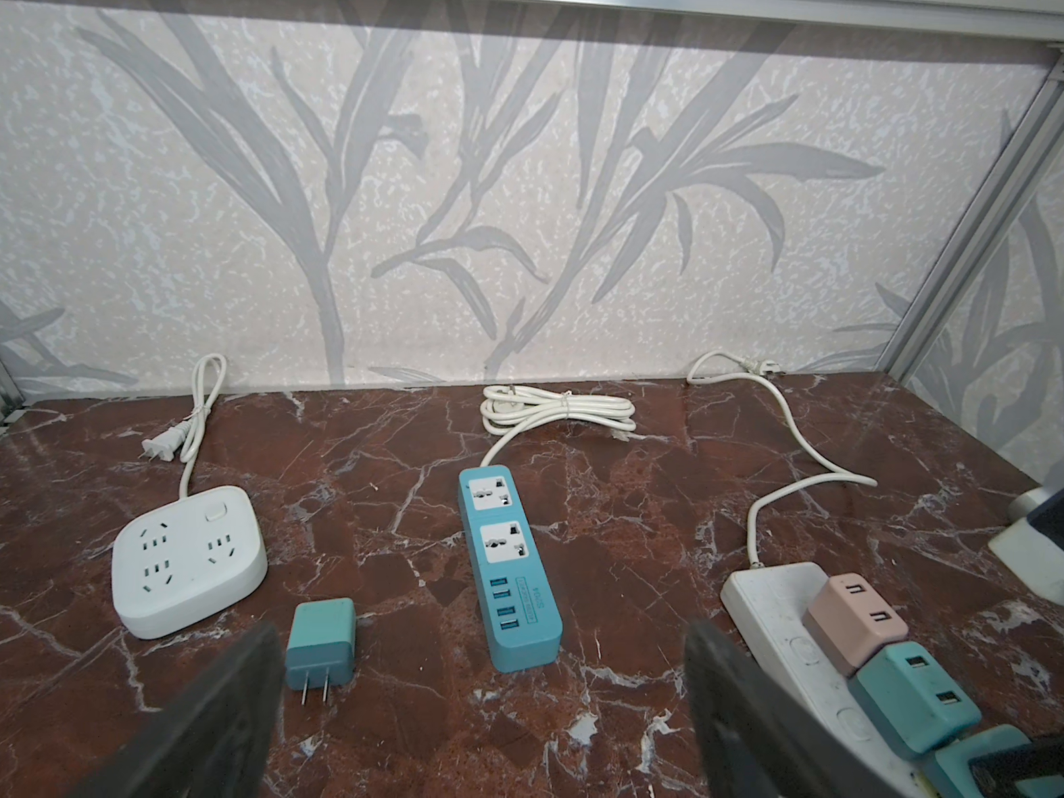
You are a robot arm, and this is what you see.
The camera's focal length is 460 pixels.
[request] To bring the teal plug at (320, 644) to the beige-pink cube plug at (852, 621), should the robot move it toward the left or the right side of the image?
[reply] Right
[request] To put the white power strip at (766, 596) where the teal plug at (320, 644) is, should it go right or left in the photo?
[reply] Left
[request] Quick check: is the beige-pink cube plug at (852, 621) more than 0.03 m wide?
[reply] Yep
